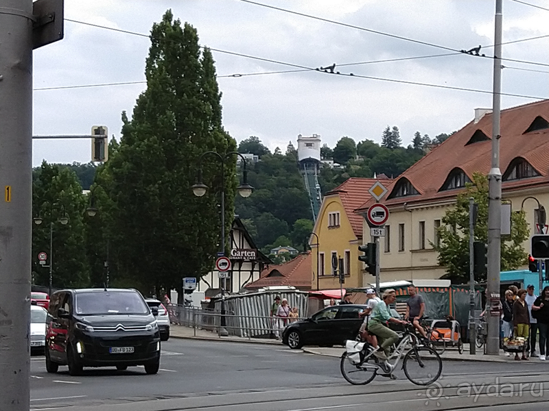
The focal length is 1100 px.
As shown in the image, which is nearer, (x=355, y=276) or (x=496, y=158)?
(x=496, y=158)

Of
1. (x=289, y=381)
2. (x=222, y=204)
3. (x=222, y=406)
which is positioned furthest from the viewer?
(x=222, y=204)

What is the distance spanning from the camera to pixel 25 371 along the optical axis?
6520 mm

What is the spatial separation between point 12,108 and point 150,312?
1570 cm

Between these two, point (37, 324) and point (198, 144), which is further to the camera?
point (198, 144)

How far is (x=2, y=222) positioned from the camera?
6.42 meters

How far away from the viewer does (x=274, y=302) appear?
43.1m

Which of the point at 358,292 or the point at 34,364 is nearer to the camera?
the point at 34,364

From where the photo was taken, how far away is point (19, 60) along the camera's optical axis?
6.57 m

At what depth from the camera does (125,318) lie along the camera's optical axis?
2114 cm

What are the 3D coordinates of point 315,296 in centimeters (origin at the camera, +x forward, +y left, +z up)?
(4797, -178, -396)

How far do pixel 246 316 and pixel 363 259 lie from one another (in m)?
20.8

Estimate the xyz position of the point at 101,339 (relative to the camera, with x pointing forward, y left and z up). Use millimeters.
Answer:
(20609, 3243, -2511)

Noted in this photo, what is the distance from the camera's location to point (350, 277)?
77.2 meters

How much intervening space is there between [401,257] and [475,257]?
43656 mm

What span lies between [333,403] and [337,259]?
6305 centimetres

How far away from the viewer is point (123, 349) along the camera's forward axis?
20656 mm

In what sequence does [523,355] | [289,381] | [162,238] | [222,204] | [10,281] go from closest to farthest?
[10,281], [289,381], [523,355], [222,204], [162,238]

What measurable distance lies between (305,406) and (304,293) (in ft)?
114

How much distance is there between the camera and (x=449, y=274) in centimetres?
5322

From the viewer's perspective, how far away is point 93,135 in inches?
1372

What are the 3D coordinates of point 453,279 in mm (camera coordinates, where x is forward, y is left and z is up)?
(54500, -8846, -3685)

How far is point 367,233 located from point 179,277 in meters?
17.6
